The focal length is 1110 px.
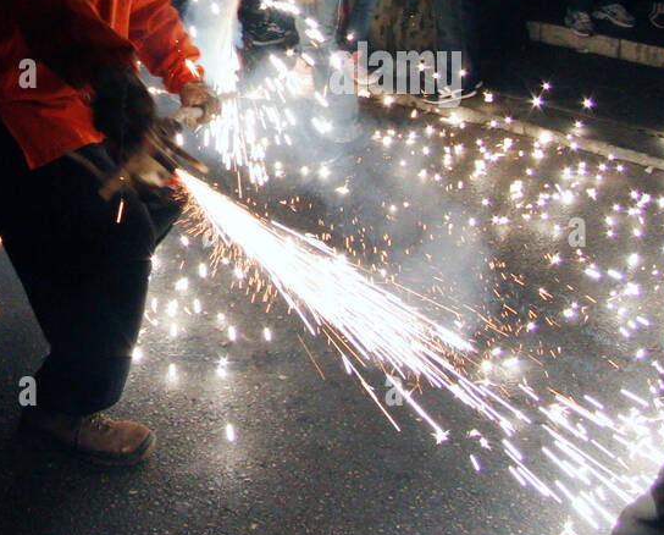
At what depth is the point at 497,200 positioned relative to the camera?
648cm

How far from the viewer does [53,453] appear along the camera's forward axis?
4400 mm

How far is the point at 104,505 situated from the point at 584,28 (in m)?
6.27

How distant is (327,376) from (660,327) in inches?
61.4

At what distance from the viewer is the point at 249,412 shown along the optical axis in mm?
4611

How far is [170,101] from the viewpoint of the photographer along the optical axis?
27.4ft

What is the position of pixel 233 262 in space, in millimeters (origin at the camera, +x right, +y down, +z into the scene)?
(-512, -35, 5927)

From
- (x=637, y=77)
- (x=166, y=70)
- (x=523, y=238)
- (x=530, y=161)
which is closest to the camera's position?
(x=166, y=70)

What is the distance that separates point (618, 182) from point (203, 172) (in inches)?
141

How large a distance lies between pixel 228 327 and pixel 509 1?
495cm

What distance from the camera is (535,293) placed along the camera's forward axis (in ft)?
17.8

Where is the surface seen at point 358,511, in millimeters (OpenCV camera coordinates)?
(97, 846, 4039)

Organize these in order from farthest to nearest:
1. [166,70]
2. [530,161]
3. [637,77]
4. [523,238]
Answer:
1. [637,77]
2. [530,161]
3. [523,238]
4. [166,70]

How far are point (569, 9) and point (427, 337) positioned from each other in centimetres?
498

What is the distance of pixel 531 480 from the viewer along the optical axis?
4.18 meters

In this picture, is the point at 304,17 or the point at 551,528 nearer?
the point at 551,528

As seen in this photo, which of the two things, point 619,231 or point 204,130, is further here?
point 204,130

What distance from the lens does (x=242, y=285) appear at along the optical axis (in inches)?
224

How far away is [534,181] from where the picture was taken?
6755 mm

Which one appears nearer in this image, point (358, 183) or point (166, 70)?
point (166, 70)

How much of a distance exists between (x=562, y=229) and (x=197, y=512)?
9.44 ft

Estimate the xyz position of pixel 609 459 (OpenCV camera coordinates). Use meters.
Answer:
(1.06, 0.72, 4.29)

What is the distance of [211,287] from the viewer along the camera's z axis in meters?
5.64
